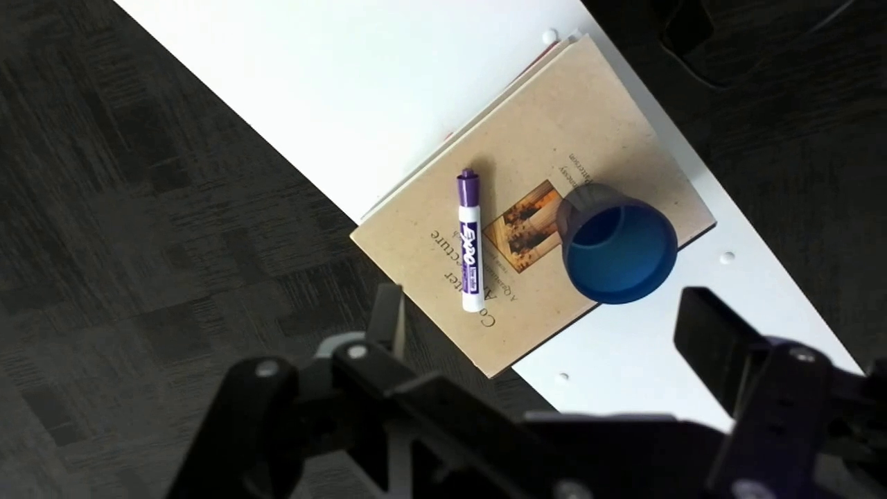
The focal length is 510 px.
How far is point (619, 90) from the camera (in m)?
0.383
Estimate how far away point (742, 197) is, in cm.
115.9
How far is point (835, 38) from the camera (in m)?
1.026
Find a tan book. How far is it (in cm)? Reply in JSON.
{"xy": [533, 145], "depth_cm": 39.9}
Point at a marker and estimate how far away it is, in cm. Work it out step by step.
Pixel: (470, 249)
Opposite edges: (467, 168), (474, 312)
Span in the image = sqrt((474 - 467)^2 + (312 - 168)^2) = 144 px
True span ≈ 12.3 cm
Distance = focal length * true span / span in the image = 510 * 12.3 / 144 = 43.6 cm
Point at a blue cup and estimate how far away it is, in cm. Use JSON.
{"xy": [619, 260], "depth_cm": 39.9}
